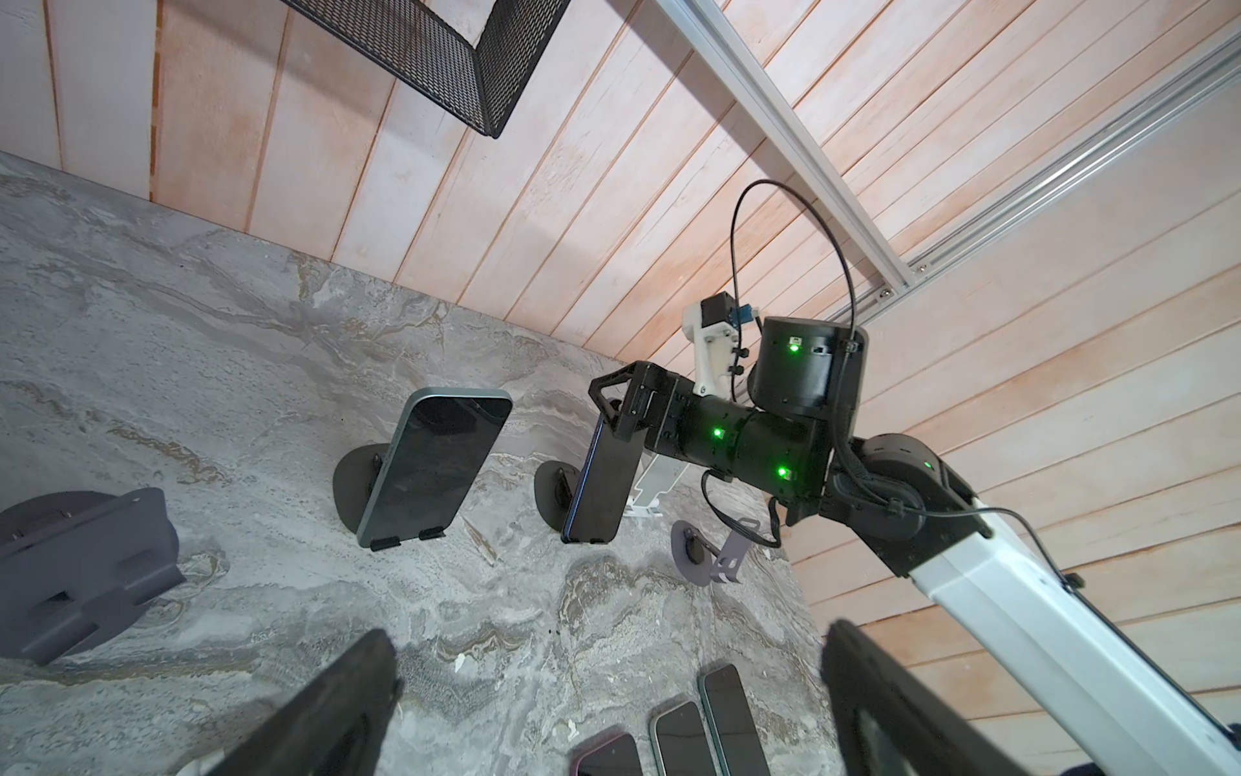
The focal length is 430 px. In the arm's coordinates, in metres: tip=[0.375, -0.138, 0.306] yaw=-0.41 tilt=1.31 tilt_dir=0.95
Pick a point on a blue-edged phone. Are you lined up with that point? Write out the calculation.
Blue-edged phone: at (450, 424)
Going straight down, the gripper lands: below the image
Offset right in the image ≈ -0.011 m
Offset up in the image ≈ 0.158 m
Image right, in the arm's axes = (cos(yaw), sin(yaw)) = (cos(-0.41), sin(-0.41)) = (0.917, -0.399)
Image up, in the arm's axes = (-sin(yaw), cos(yaw)) = (0.399, 0.917)
Move = offset right × image right + offset up × image up = -0.011 × (0.917, -0.399) + 0.158 × (0.399, 0.917) = (0.053, 0.149) m
New position = tip + move = (0.375, -0.138) + (0.053, 0.149) = (0.428, 0.011) m
Distance to move = √(0.053² + 0.149²) = 0.158 m
Lined up (within 0.02 m)? 0.158 ≥ 0.02, so no
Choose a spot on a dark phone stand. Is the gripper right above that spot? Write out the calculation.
Dark phone stand: at (355, 475)
Going straight down, the gripper lands: below the image
Offset right in the image ≈ -0.041 m
Offset up in the image ≈ 0.186 m
Image right, in the arm's axes = (cos(yaw), sin(yaw)) = (cos(-0.41), sin(-0.41)) = (0.917, -0.399)
Image up, in the arm's axes = (-sin(yaw), cos(yaw)) = (0.399, 0.917)
Move = offset right × image right + offset up × image up = -0.041 × (0.917, -0.399) + 0.186 × (0.399, 0.917) = (0.037, 0.187) m
New position = tip + move = (0.375, -0.138) + (0.037, 0.187) = (0.412, 0.049) m
Distance to move = √(0.037² + 0.187²) = 0.191 m
Lined up (within 0.02 m)? 0.191 ≥ 0.02, so no
